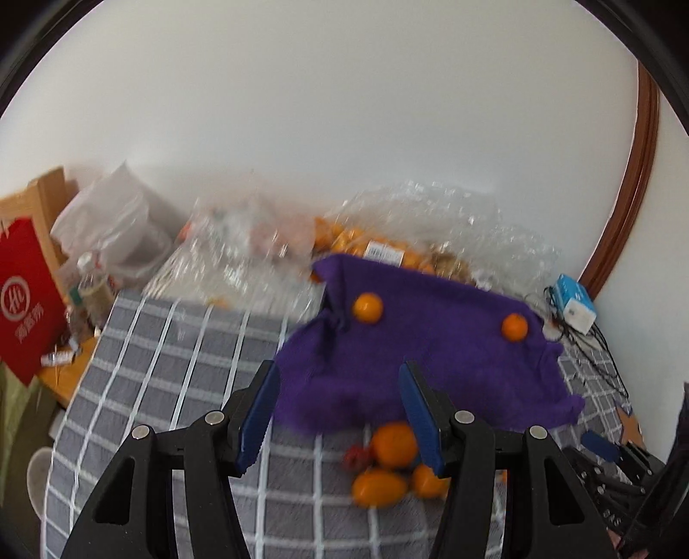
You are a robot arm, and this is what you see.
- In the real world, how wide is the small smooth orange fruit seen at (367, 309), in m? Just the number.
= 0.034
- Which is at a greater distance from the camera, the grey checked cloth seen at (166, 363) or the small smooth orange fruit seen at (367, 309)?
= small smooth orange fruit
- Tell me the distance from the camera to the purple cloth seen at (338, 363). [m] Just the number.
= 0.252
